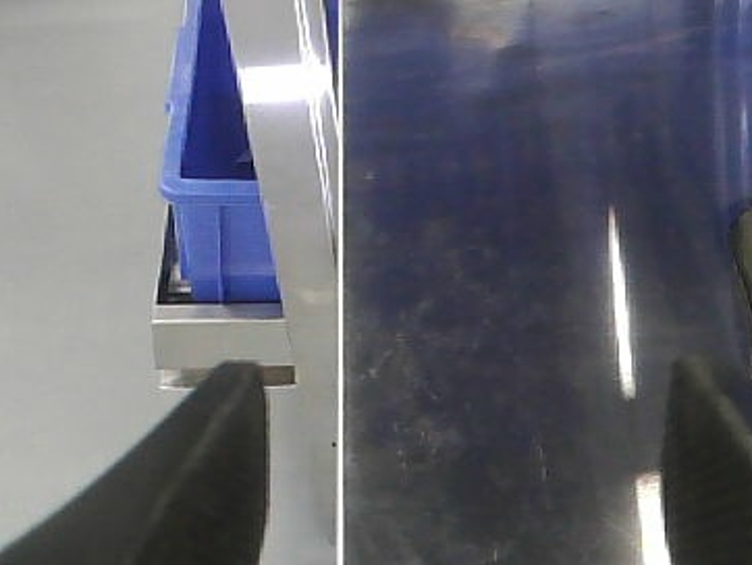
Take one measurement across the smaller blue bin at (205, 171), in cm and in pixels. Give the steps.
True size ≈ 27.1 cm
Edge pixels: (178, 34), (232, 301)
Size in pixels = sqrt((232 - 178)^2 + (301 - 34)^2) = 272 px
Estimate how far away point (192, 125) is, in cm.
93.6
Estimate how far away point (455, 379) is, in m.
0.372
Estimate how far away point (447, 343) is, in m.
0.384
